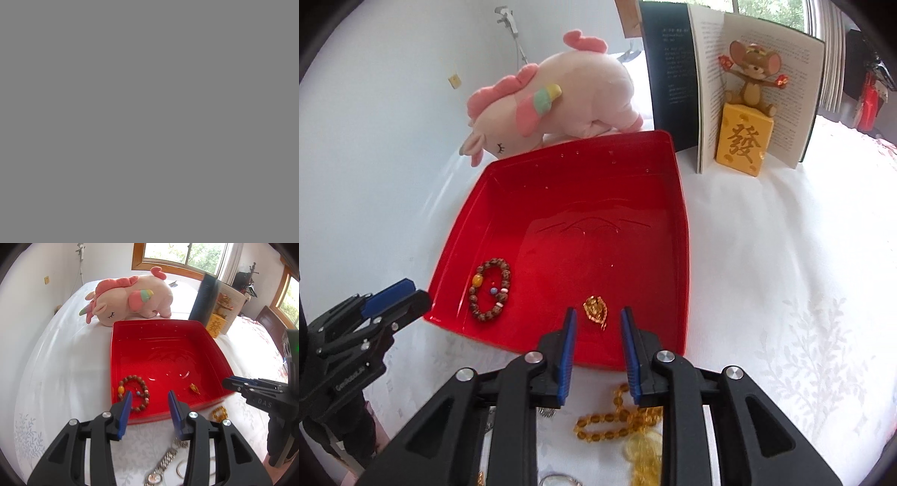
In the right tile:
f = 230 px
**Question:** Determine whether the gold block at pixel (743,138) is positioned at a distance of less than 0.18 metres from the camera.
**Answer:** nope

**Question:** Determine whether the pendant at pixel (595,310) is positioned at a distance of less than 0.1 metres from the camera.
**Answer:** nope

**Question:** Determine whether the spot at (575,422) is positioned at a distance of less than 0.4 metres from the camera.
**Answer:** yep

